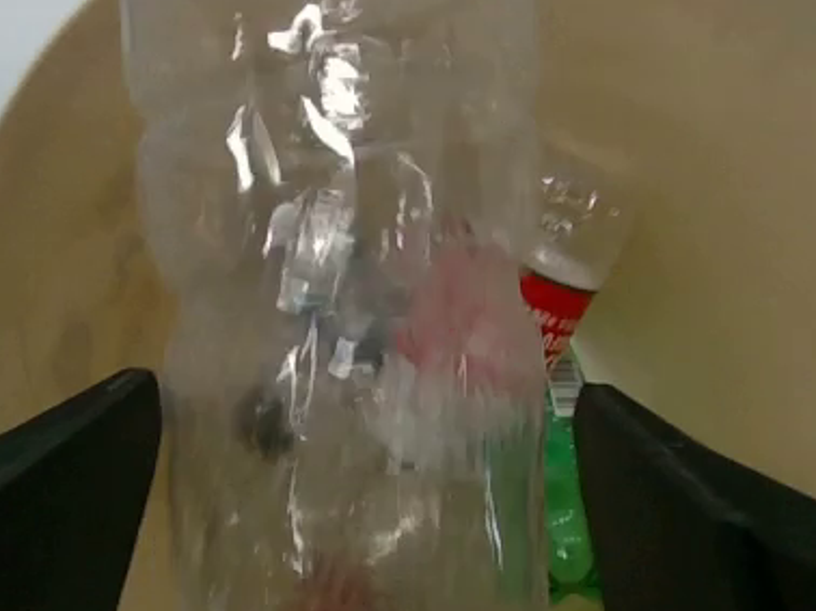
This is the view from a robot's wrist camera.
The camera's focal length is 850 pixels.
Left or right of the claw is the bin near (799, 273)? Right
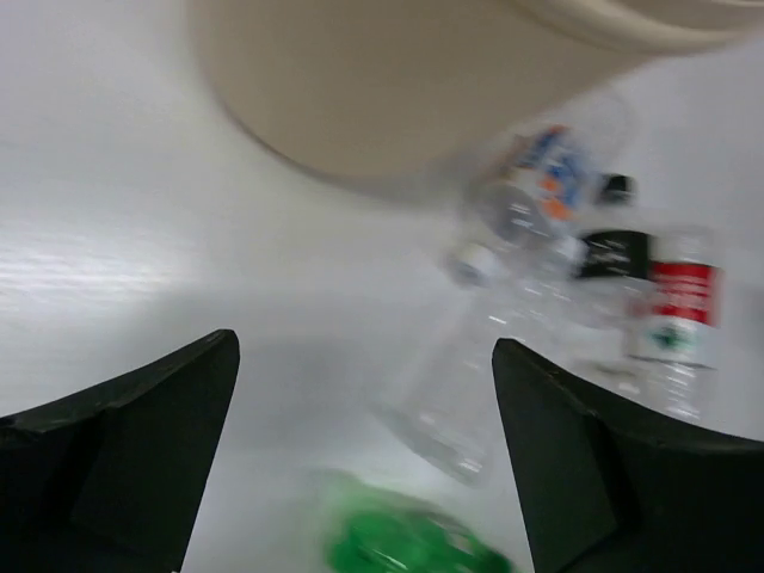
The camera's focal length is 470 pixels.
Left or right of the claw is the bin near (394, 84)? Right
